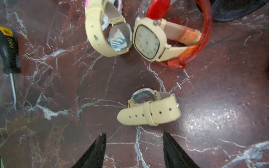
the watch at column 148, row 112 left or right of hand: right
